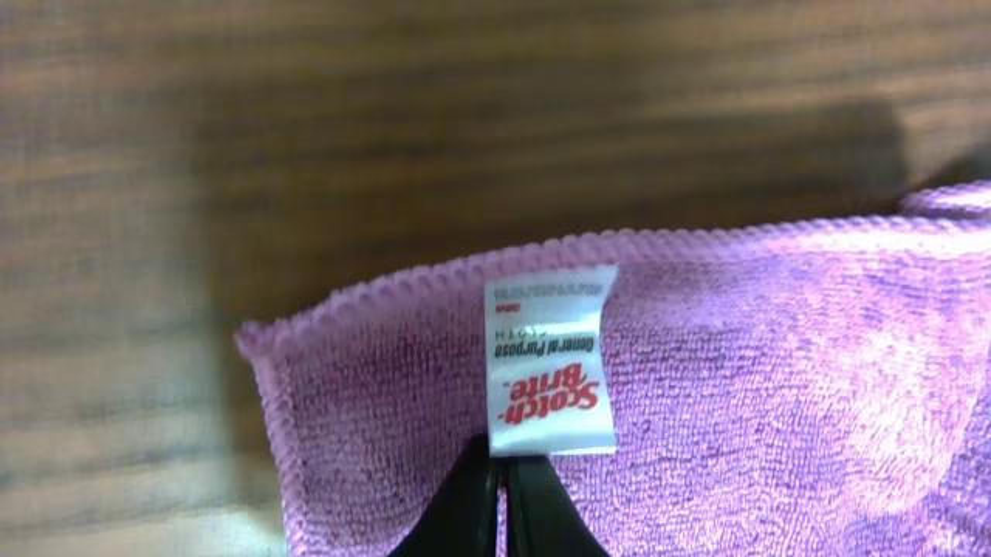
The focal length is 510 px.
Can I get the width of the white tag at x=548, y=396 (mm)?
About 20 millimeters across.
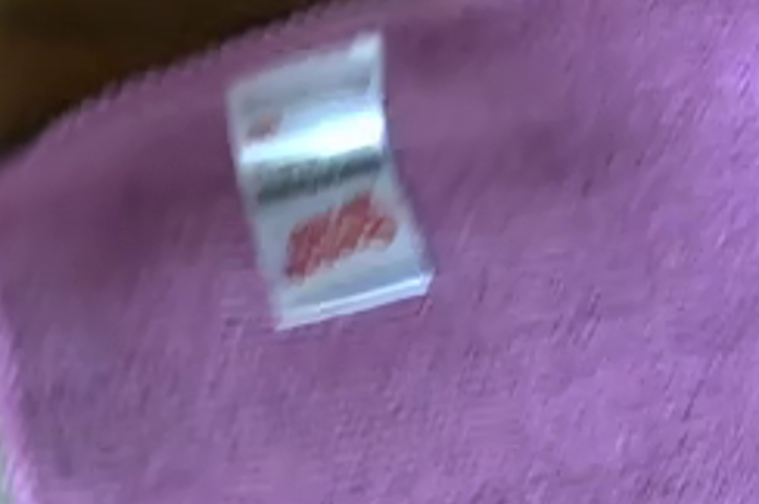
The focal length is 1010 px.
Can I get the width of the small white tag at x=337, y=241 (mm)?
About 21 millimeters across.
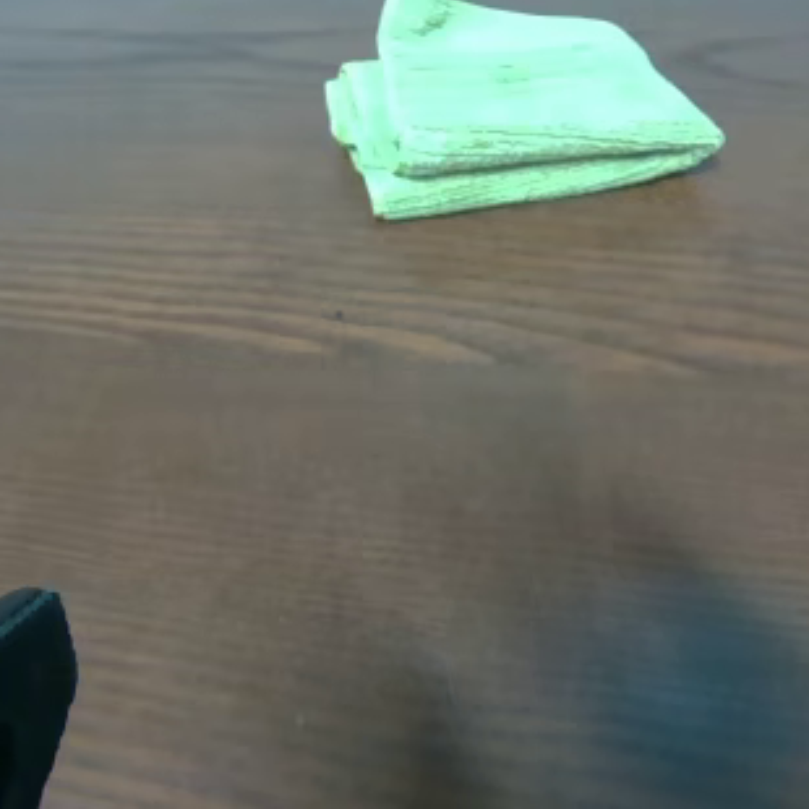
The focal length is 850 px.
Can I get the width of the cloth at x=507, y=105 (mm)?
About 154 millimeters across.
